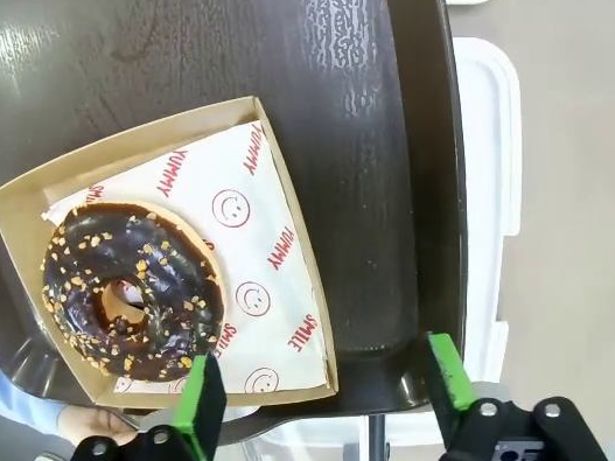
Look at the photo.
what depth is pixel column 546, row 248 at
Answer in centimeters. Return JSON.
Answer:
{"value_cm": 42.0}
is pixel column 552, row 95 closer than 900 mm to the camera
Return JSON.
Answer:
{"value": true}
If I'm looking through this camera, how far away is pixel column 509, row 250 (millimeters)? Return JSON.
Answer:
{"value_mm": 419}
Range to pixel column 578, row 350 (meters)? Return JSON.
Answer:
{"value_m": 0.468}
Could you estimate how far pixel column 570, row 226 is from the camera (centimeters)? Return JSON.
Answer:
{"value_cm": 41.3}
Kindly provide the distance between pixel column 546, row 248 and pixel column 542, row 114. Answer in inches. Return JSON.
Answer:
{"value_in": 5.7}
